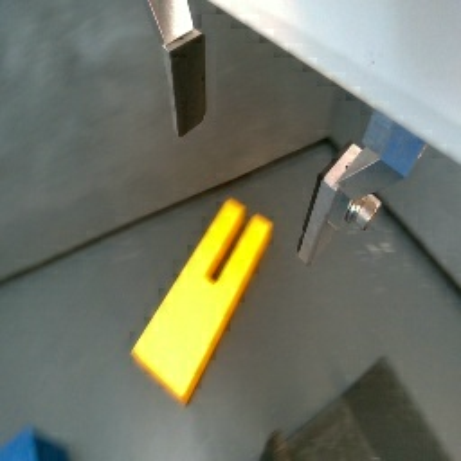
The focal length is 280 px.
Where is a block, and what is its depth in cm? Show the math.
Position in the image: (179, 343)
Edges: (175, 285), (232, 313)
Span in pixels = sqrt((232 - 175)^2 + (313 - 285)^2) = 64 px
Physical span: about 5.4 cm
Depth = focal length * physical span / span in pixels = 280 * 5.4 / 64 = 23.6 cm
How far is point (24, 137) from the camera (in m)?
0.269
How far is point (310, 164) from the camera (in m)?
0.360
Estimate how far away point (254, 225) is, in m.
0.288
